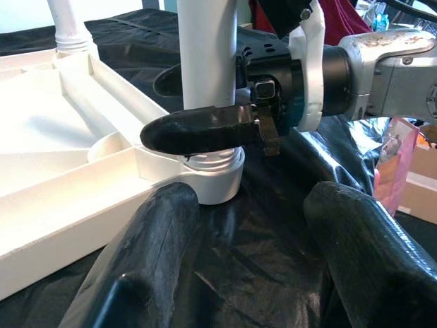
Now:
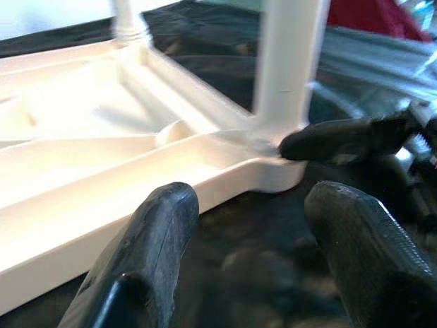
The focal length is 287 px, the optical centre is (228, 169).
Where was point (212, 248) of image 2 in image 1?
hidden
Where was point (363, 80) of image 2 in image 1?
hidden
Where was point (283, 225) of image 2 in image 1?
[224, 238]
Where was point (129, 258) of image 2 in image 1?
on the gripper
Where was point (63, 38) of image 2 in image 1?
[6, 45]
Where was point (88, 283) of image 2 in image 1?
on the gripper
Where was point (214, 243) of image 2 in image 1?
hidden
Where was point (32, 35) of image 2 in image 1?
out of view
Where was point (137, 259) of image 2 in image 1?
on the gripper
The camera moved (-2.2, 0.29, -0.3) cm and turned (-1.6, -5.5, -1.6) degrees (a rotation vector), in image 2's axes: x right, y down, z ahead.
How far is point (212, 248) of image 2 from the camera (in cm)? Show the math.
Same point in image 1: hidden, so can't triangulate
Depth by eye ~ 17.5 cm
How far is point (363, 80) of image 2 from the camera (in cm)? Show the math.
Same point in image 1: hidden, so can't triangulate
Depth by eye ~ 34.7 cm
